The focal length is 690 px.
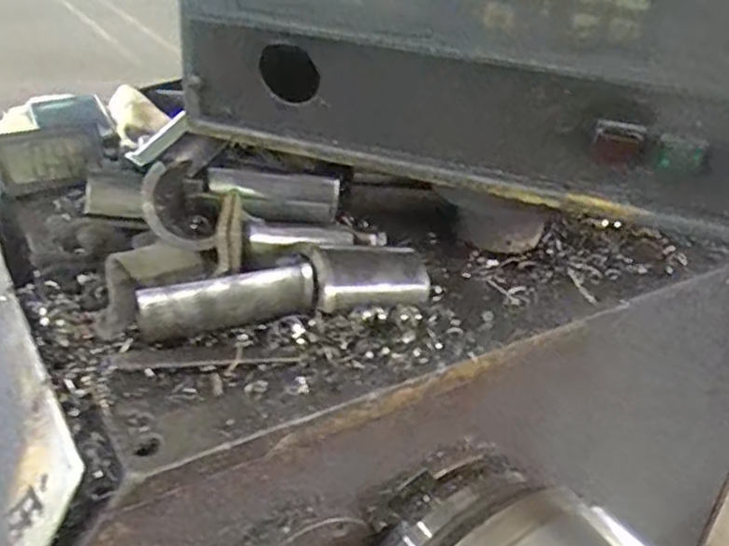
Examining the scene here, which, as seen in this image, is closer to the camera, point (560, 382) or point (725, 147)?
point (725, 147)

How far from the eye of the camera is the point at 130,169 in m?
0.551

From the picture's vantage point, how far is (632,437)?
637 mm

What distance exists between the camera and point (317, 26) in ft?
1.417

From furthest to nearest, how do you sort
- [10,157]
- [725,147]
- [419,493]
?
[10,157], [419,493], [725,147]

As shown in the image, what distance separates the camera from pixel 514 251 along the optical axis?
555 millimetres

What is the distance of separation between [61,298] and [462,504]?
298mm

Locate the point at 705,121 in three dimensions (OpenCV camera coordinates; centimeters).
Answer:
(18.6, -8.3, 37.5)

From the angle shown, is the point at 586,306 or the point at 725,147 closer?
the point at 725,147

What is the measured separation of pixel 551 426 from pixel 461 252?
15.8cm

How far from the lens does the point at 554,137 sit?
0.420m

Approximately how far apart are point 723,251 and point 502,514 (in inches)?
13.28

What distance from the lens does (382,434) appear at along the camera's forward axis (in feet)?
1.413

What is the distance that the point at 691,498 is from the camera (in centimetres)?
77.1

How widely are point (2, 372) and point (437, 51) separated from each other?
1.081 feet

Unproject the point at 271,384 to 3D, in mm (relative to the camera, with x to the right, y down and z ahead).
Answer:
(-55, 66, 407)

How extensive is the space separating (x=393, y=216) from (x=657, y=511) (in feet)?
1.423

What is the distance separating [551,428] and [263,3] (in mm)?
386

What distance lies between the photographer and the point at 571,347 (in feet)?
1.660

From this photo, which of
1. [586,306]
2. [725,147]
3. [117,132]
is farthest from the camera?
[117,132]

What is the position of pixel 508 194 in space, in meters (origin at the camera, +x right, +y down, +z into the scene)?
(0.092, -0.050, 0.439)

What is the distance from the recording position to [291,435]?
1.278ft

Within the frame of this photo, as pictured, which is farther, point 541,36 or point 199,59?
point 199,59
